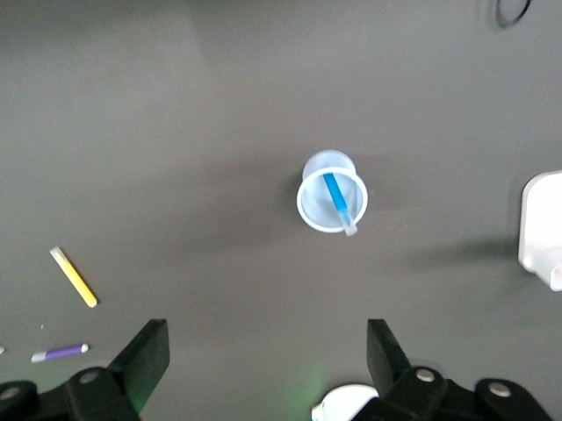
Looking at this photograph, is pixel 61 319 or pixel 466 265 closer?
pixel 466 265

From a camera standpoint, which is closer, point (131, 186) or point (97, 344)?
point (131, 186)

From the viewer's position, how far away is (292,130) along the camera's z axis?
1.651ft

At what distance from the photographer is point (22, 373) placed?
2.513ft

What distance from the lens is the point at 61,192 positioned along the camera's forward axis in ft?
1.868

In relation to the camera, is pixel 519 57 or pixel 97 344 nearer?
pixel 519 57

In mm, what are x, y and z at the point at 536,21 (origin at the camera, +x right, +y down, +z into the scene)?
(320, -242, 428)

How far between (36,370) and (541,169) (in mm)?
1067

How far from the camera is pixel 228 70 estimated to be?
0.474 meters

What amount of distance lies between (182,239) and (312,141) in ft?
0.920

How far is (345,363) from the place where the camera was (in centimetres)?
69.4

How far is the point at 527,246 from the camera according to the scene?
54.4cm

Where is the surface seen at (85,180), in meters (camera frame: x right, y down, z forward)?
(-0.327, -0.052, 0.557)

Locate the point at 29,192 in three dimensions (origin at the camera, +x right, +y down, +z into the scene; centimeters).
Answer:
(-43.3, -3.3, 57.3)

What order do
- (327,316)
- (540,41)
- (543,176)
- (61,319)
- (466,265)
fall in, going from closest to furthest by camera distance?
1. (540,41)
2. (543,176)
3. (466,265)
4. (327,316)
5. (61,319)

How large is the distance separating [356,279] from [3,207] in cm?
63.3

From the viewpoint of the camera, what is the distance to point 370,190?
536 mm

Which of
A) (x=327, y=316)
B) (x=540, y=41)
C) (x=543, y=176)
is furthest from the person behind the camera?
(x=327, y=316)

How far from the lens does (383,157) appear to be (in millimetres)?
513

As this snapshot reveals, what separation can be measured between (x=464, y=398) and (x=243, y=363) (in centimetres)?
68.0

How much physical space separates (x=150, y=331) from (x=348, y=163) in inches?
15.92

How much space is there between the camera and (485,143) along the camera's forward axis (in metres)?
0.495

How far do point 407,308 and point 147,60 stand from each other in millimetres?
595
